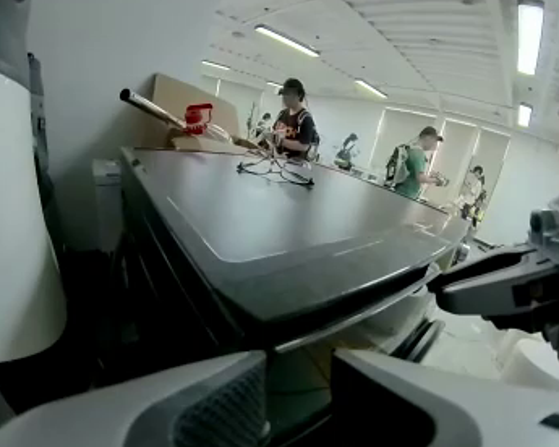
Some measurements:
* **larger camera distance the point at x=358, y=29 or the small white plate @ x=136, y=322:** Not in frame
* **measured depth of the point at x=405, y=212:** 16.2 in
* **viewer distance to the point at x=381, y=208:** 15.7 in
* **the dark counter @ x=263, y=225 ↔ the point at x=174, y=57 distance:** 58.2 in
